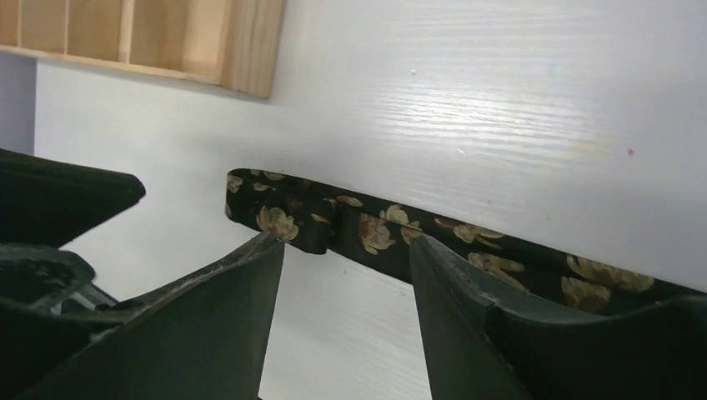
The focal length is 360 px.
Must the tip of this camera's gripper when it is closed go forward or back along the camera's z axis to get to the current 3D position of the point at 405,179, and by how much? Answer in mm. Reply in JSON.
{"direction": "forward", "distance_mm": 78}

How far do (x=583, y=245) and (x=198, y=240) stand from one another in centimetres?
30.1

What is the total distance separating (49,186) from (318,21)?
190 mm

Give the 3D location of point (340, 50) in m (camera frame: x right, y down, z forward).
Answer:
(-0.007, -0.102, 0.246)

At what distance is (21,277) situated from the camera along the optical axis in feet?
0.361

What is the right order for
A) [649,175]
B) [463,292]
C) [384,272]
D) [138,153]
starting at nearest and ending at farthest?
[463,292]
[649,175]
[384,272]
[138,153]

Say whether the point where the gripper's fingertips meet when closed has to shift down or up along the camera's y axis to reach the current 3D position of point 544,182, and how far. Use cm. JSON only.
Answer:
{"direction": "up", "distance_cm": 2.7}

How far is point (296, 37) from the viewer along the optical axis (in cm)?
26.4

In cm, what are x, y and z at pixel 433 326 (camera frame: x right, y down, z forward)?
(2.7, 4.2, 11.7)

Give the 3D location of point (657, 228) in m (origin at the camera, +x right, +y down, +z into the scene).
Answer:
(0.144, 0.014, 0.166)

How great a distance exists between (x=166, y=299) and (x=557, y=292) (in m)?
0.176

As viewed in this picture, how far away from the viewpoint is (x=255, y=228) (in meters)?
0.252

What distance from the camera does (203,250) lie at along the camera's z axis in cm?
32.8

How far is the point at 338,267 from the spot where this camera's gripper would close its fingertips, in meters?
0.112

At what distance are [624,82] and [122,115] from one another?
0.436 metres

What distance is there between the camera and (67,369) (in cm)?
4.4

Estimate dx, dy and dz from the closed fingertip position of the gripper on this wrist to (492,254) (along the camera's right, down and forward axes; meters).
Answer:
(0.079, 0.012, 0.045)

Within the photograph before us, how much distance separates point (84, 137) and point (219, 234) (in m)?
0.255

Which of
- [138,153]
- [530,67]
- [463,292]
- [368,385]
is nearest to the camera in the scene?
[463,292]

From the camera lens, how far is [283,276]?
11.09 inches

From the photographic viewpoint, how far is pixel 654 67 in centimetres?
16.4

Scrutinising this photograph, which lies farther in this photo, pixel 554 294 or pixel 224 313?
pixel 554 294

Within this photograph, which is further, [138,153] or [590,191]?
[138,153]

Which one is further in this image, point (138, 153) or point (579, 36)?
point (138, 153)

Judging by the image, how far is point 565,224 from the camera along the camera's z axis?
18.5 cm

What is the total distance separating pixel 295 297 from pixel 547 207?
0.185m

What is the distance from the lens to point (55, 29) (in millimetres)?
391
